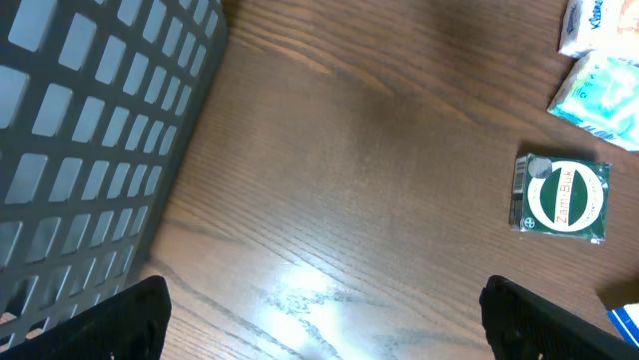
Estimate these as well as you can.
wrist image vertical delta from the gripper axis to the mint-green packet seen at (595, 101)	Up by 1.7 centimetres.
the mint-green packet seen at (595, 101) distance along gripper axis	18.4 centimetres.
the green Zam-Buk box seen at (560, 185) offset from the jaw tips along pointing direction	15.8 centimetres.
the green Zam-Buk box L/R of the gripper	Right.
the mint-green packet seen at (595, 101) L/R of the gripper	Right.
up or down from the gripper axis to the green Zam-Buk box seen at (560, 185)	Down.
